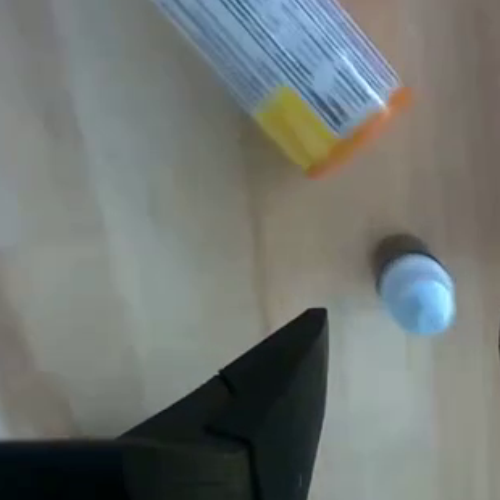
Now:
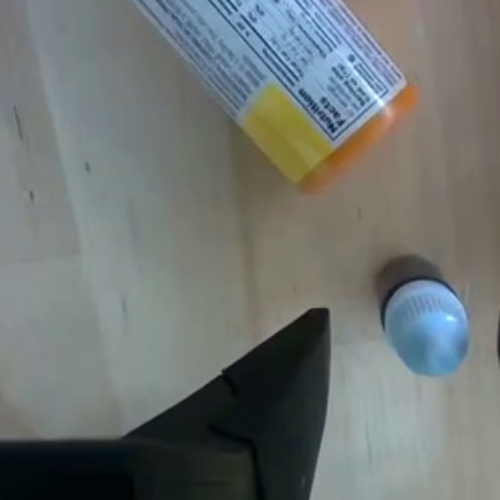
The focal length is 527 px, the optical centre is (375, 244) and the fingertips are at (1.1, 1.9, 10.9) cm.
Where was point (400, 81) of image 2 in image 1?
[396, 81]
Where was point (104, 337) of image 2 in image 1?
[127, 312]
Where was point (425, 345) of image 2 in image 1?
[415, 309]
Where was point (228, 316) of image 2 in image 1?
[239, 291]
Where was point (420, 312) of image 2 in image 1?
[411, 281]
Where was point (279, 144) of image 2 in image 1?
[290, 136]
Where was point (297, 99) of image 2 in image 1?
[307, 98]
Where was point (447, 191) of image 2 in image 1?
[436, 176]
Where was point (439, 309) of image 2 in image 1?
[428, 278]
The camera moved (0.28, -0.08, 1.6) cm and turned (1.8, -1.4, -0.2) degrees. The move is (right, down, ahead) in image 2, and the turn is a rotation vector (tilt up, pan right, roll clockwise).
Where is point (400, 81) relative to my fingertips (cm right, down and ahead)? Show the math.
In image 1: (396, 81)
Lens distortion: small
With the camera's turn undone = (396, 81) rotated by (-1.8, 1.4, 0.2) degrees = (409, 99)
Parallax in y = 99 - 81 = 18 px
Pixels from centre = 99 - 244 = -145 px
Depth = (focal length × move down - pixels from centre × move ahead) / parallax = (527 × (-0.08) - (-145) × 1.6) / 18 = (-42.16 - (-232)) / 18 = 189.84 / 18 = 10.5 cm
Right of the camera = (x - centre x) × depth / focal length = (400 - 375) × 10.5 / 527 = 0.5 cm
Down from the camera = (y - centre y) × depth / focal length = (81 - 244) × 10.5 / 527 = -3.2 cm
Offset = (right, down, depth) - fingertips = (0.5, -3.2, 10.5) - (1.1, 1.9, 10.9) = (-0.6, -5.1, -0.4) cm
Would closing now pinch that exact spot? no
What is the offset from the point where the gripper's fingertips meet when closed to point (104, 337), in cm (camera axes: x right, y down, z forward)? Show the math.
In image 1: (127, 312)
Lens distortion: small
With the camera's turn undone = (127, 312) rotated by (-1.8, 1.4, 0.2) degrees = (141, 327)
Parallax in x = 141 - 104 = 37 px
Pixels from centre = 141 - 375 = -234 px
Depth = (focal length × move right - pixels from centre × move ahead) / parallax = (527 × 0.28 - (-234) × 1.6) / 37 = (147.56 - (-374.4)) / 37 = 521.96 / 37 = 14.1 cm
Right of the camera = (x - centre x) × depth / focal length = (104 - 375) × 14.1 / 527 = -7.3 cm
Down from the camera = (y - centre y) × depth / focal length = (337 - 244) × 14.1 / 527 = 2.5 cm
Offset = (right, down, depth) - fingertips = (-7.3, 2.5, 14.1) - (1.1, 1.9, 10.9) = (-8.4, 0.6, 3.2) cm
Would closing now pinch that exact spot? no
